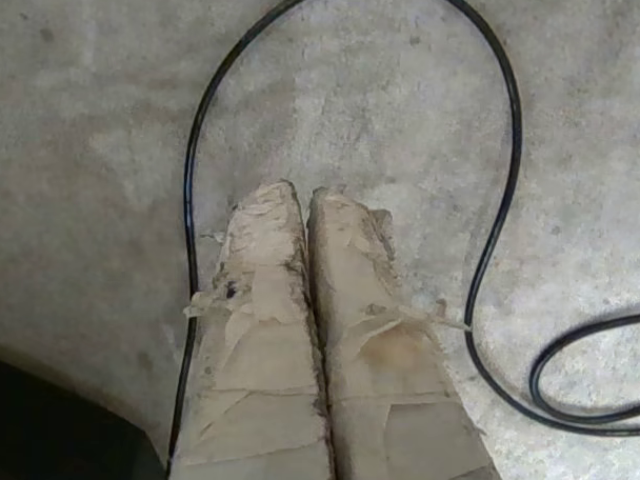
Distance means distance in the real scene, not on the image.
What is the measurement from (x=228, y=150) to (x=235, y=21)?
77 mm

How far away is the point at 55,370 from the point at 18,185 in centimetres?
14.4

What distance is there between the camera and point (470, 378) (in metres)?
0.506

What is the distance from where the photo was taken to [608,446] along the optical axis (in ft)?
1.775

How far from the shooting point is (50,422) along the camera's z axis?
42.3cm

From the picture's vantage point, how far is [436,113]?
41.8 centimetres

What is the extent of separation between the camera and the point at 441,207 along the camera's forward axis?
1.460 feet

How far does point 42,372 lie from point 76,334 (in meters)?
0.044

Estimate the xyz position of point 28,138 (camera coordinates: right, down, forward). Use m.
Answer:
(-0.182, -0.064, 0.407)

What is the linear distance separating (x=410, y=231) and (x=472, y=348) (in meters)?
0.103

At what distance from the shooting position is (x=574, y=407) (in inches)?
20.47

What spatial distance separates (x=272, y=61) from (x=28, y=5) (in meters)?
0.144

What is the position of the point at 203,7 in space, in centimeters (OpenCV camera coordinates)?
(-6.7, -13.2, 38.3)

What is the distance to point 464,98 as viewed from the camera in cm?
41.5

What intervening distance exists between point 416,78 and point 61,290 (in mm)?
272

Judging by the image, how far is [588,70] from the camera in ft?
1.355

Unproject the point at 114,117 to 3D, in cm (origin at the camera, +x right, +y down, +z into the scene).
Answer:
(-12.7, -7.5, 40.6)

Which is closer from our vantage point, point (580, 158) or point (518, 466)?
point (580, 158)

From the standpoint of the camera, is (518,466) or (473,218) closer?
(473,218)

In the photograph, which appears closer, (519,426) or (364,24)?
(364,24)

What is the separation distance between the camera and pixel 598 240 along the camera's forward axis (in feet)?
1.515
